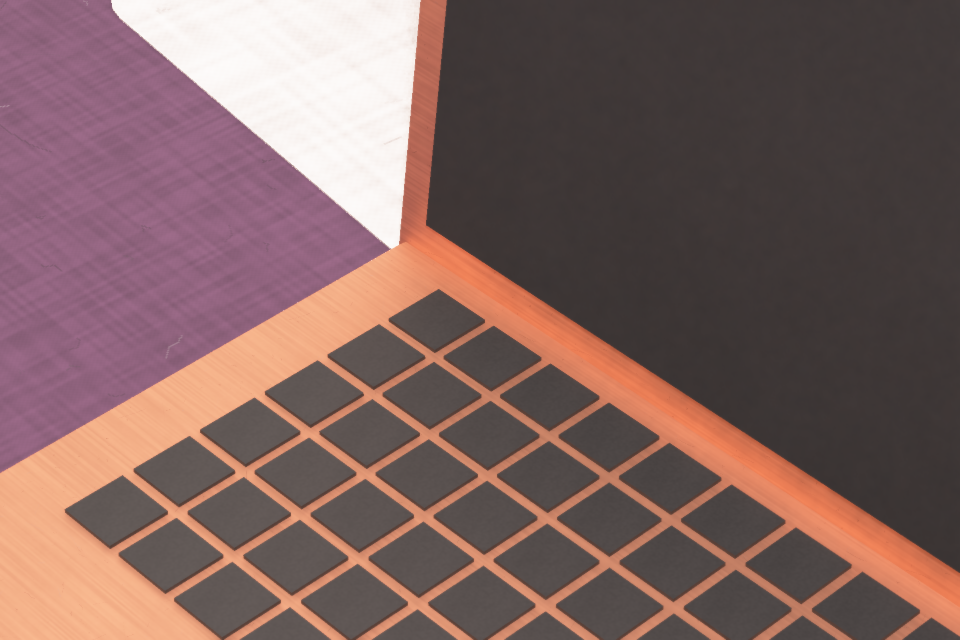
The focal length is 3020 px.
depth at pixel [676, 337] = 67 cm
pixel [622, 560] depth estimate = 64 cm
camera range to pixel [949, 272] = 60 cm
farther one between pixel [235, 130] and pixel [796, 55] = pixel [235, 130]
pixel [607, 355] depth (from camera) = 69 cm
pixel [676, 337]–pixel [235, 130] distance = 17 cm
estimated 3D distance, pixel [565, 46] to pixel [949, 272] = 11 cm
